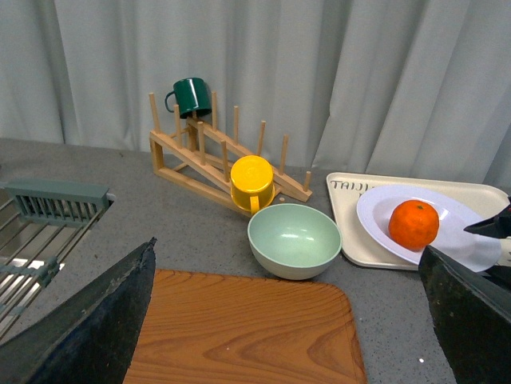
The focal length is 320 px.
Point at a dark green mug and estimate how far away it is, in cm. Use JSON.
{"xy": [192, 97], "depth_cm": 66.3}
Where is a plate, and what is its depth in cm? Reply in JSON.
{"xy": [375, 210], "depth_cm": 59.2}
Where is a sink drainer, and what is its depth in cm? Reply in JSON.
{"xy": [47, 215], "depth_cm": 64.3}
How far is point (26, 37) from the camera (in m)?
0.66
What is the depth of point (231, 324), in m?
0.39
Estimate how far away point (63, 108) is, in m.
0.76
